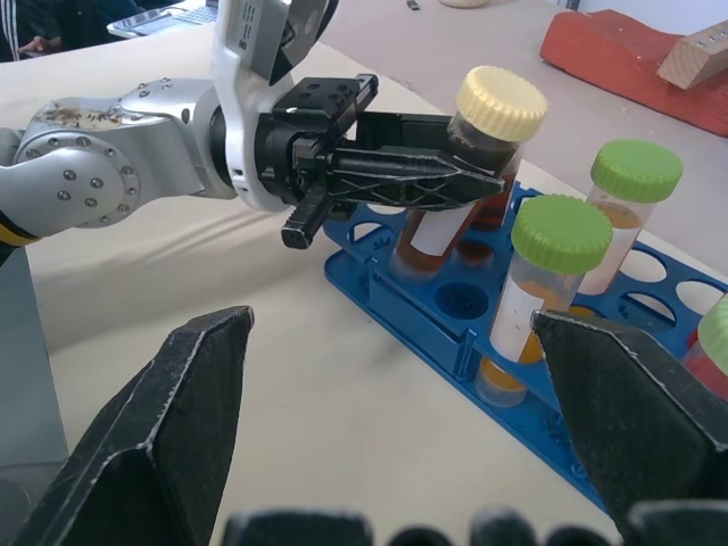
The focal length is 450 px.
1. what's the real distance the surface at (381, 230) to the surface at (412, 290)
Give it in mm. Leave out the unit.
56
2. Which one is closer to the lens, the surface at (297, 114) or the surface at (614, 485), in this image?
surface at (614, 485)
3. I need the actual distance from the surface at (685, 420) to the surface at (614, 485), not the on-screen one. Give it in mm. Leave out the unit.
21
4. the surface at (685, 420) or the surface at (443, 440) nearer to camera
surface at (685, 420)
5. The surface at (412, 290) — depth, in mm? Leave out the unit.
242
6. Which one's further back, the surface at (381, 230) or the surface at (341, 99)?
surface at (381, 230)
